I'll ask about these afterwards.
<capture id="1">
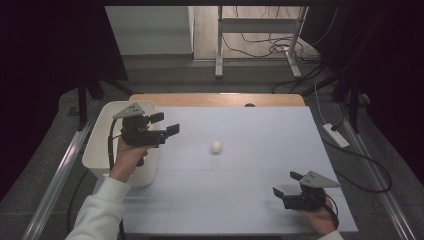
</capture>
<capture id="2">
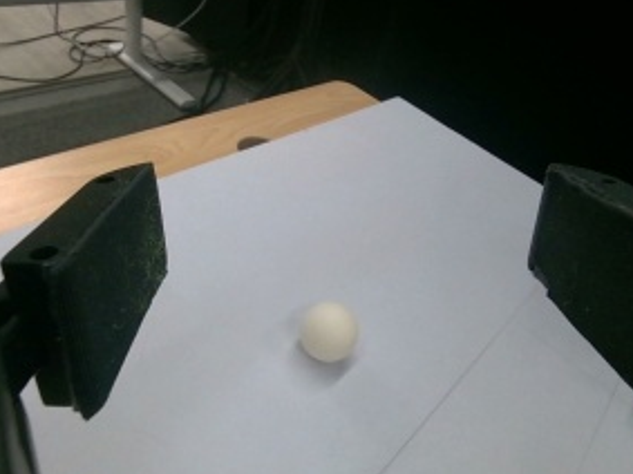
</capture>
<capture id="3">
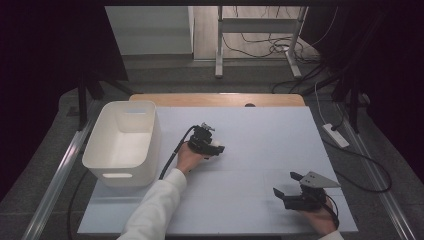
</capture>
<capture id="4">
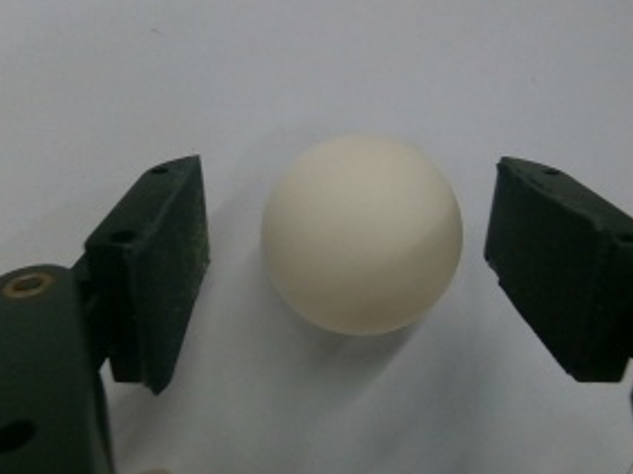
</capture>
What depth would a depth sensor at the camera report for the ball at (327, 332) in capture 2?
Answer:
0.318 meters
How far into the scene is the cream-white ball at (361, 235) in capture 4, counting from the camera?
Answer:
0.084 meters
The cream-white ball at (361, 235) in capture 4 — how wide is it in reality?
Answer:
0.038 meters
